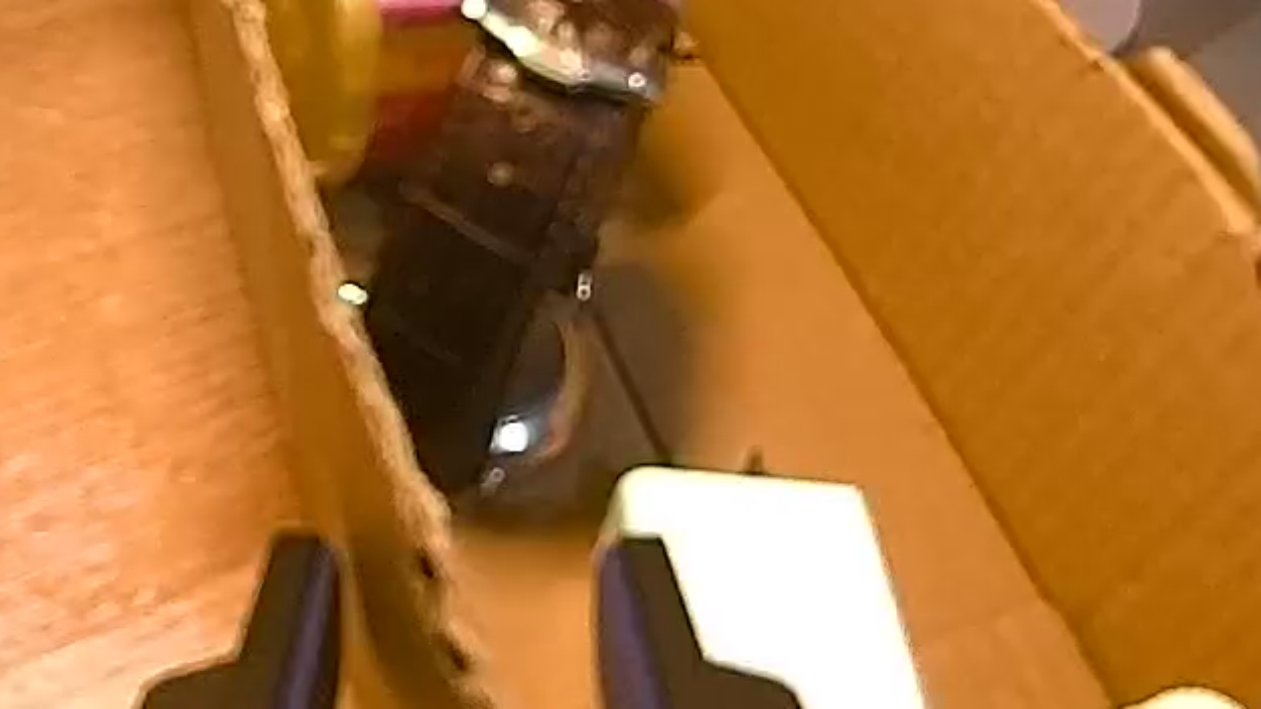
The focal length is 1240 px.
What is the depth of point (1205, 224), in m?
0.152
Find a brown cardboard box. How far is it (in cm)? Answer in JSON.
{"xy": [937, 254], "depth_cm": 20.3}
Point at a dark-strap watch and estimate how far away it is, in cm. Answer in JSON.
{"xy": [567, 55], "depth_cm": 14.4}
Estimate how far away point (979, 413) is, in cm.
19.4
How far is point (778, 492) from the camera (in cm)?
14.6
